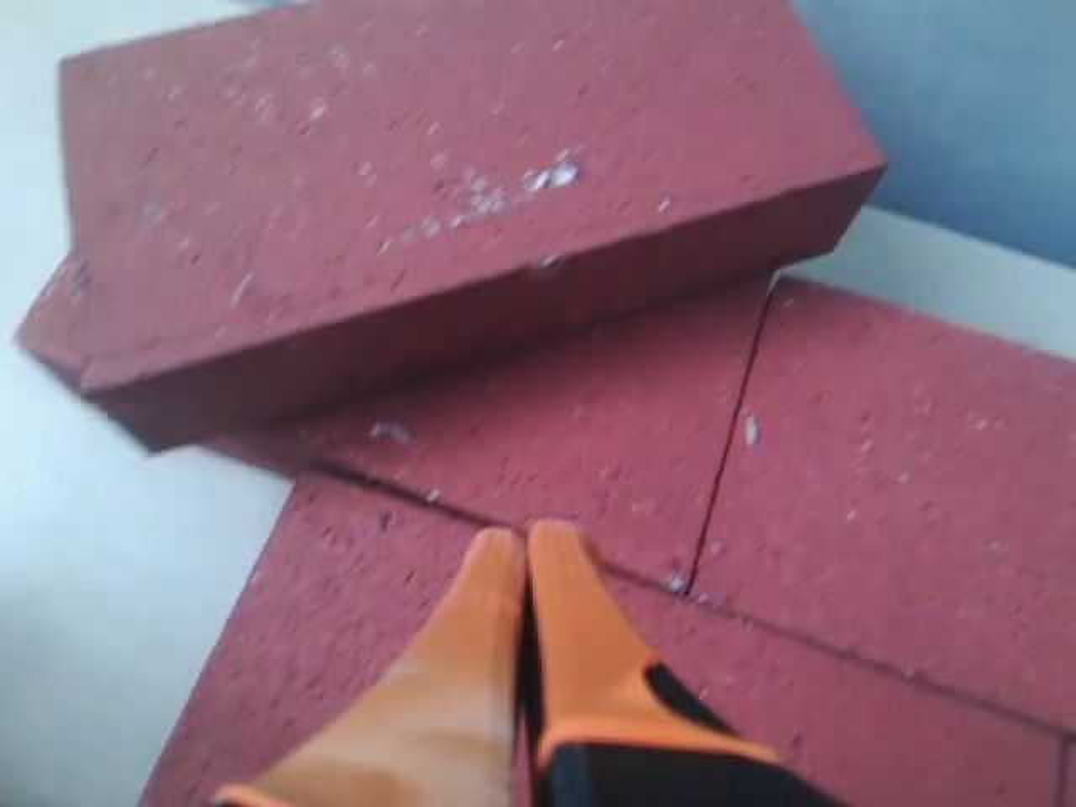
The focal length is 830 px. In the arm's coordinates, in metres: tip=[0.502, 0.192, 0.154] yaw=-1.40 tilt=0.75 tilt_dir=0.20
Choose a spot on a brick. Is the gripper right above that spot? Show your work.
Brick: pixel (895, 522)
Where the gripper would land: (531, 648)
Gap right in the image ≈ 0.113 m
Gap up in the image ≈ 0.039 m
Image right, in the arm's axes = (cos(yaw), sin(yaw)) = (cos(-1.40), sin(-1.40)) = (0.170, -0.985)
Image up, in the arm's axes = (-sin(yaw), cos(yaw)) = (0.985, 0.170)
Move = gap right × image right + gap up × image up = 0.113 × (0.170, -0.985) + 0.039 × (0.985, 0.170) = (0.058, -0.105) m
Goal = tip + move = (0.502, 0.192) + (0.058, -0.105) = (0.560, 0.087) m
Distance to move = √(0.058² + (-0.105)²) = 0.120 m
Lined up (within 0.02 m)? 0.120 ≥ 0.02, so no
